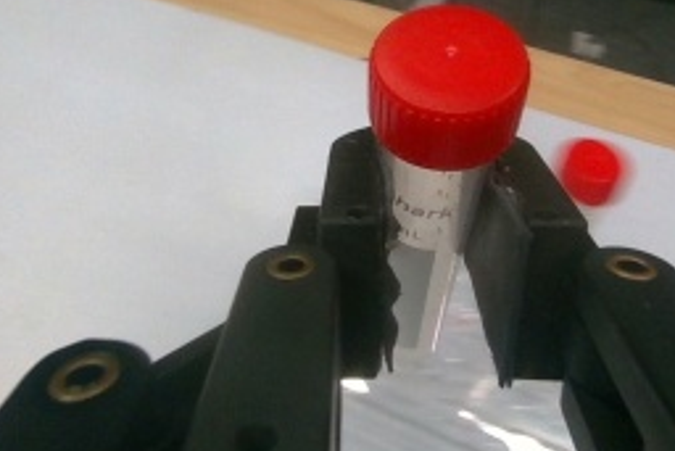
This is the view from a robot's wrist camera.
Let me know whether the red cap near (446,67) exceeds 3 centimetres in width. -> no
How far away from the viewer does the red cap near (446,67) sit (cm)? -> 6.0
